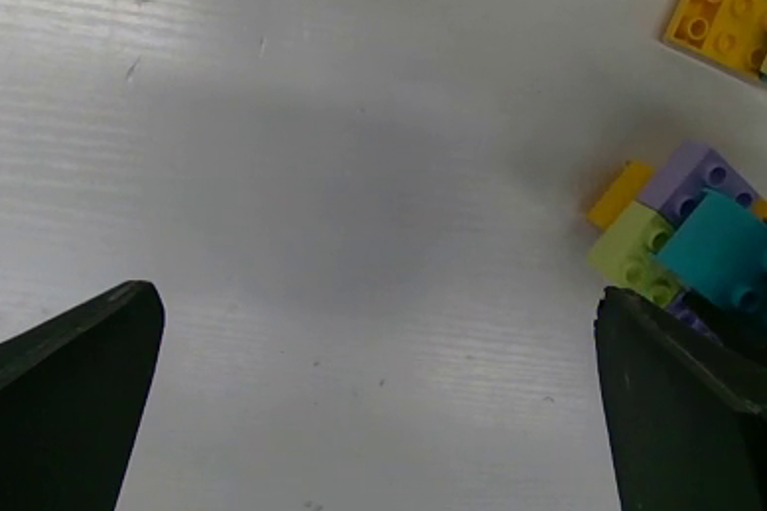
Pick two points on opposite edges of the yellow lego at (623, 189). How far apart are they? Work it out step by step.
Physical size: about 3.3 cm
Endpoints: (595, 226), (644, 163)
Size in the image = sqrt((644 - 595)^2 + (226 - 163)^2) = 80 px
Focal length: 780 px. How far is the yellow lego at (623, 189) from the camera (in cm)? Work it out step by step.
Depth = focal length * physical size / size in the image = 780 * 3.3 / 80 = 32.2 cm
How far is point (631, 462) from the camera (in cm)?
12.2
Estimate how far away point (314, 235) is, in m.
0.327
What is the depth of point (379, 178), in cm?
32.6
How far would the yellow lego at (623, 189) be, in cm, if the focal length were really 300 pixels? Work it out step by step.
Depth = focal length * physical size / size in the image = 300 * 3.3 / 80 = 12.4 cm
